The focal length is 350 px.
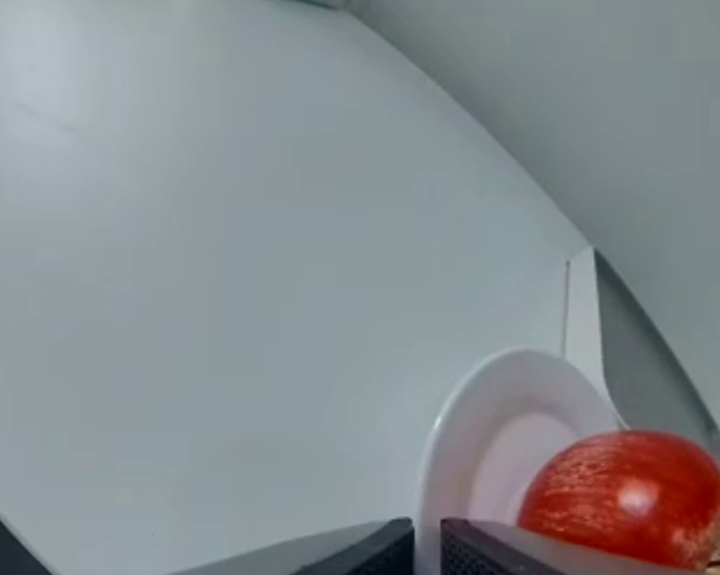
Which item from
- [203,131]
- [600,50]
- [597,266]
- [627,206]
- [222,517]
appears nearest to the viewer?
[222,517]

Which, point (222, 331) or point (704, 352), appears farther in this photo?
point (704, 352)

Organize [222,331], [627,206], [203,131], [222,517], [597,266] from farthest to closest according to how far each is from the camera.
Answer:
[627,206]
[597,266]
[203,131]
[222,331]
[222,517]

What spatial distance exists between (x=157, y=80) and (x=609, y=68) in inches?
24.50

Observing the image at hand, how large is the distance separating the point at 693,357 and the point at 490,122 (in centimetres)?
72.8

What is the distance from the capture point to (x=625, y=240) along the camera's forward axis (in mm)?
577

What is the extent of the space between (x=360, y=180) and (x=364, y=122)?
0.087m

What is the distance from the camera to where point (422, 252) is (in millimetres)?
220

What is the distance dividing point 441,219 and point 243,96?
0.158 meters

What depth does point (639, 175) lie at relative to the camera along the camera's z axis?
51.2cm

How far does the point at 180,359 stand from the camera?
0.115 m

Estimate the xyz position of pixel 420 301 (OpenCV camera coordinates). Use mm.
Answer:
(33, 7, 192)

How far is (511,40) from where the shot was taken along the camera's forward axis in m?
0.508

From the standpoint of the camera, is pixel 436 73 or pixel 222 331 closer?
pixel 222 331

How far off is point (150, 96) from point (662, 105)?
68.6 cm

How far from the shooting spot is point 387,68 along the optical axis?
416 millimetres

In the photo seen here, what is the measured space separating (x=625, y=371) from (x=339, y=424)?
283 millimetres

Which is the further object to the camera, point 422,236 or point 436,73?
point 436,73

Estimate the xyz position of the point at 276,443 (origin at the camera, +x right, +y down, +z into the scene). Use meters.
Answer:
(-0.030, 0.053, 0.113)

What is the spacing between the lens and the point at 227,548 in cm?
8.6

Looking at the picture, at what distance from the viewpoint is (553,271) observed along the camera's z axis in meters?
0.330

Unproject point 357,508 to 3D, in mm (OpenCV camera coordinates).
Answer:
(-3, 79, 110)

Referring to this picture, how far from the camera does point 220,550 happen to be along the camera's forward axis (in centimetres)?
8.5
